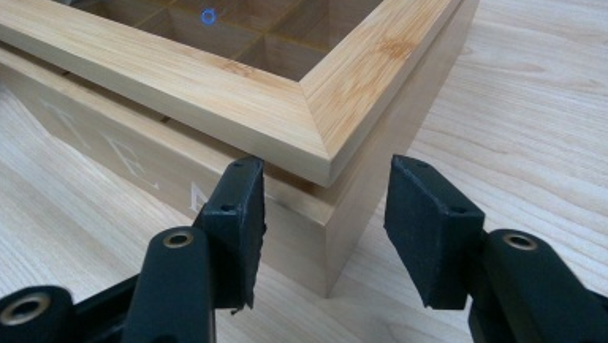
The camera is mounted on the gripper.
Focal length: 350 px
<question>Need depth of the box near [197, 73] from the camera. Answer in cm. Number only.</question>
<answer>10.8</answer>
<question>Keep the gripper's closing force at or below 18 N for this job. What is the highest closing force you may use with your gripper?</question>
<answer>The highest closing force I may use is 18 N.</answer>
<question>Tell me the distance from the camera to point [124, 75]. Answer in cm. Number only.</question>
<answer>11.1</answer>
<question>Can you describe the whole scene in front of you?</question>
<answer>A light wooden box with a framed, see-through lid sits on a pale wood-grain surface, and compartments are visible inside it. My two black gripper fingers are open near one corner of the box. A small blue ring-like shape can be seen near the top of the view.</answer>
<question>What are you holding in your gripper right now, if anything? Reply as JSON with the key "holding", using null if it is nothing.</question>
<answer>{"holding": null}</answer>
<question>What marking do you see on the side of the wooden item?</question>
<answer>There are pale capital letters on its side, including what look like a T and an E.</answer>
<question>Need to know the nearer one: point [589, 143] or point [309, 214].</question>
<answer>point [309, 214]</answer>
